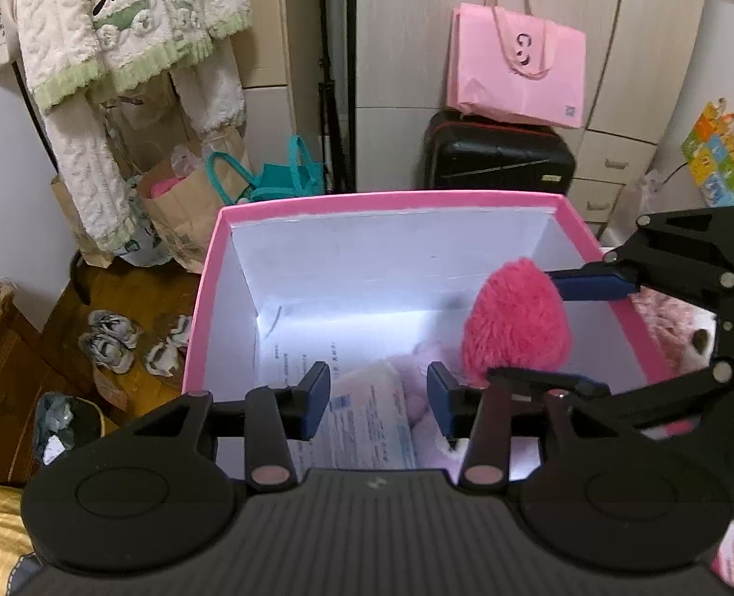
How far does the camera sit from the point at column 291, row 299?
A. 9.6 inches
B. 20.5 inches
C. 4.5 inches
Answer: A
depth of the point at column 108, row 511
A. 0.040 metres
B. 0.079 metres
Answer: A
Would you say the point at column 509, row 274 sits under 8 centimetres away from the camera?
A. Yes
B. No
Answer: B
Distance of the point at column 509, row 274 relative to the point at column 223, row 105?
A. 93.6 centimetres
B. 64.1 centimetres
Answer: A
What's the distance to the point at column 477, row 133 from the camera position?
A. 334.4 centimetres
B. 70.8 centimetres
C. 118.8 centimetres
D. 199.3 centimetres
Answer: B
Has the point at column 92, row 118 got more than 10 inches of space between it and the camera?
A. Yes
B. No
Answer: A
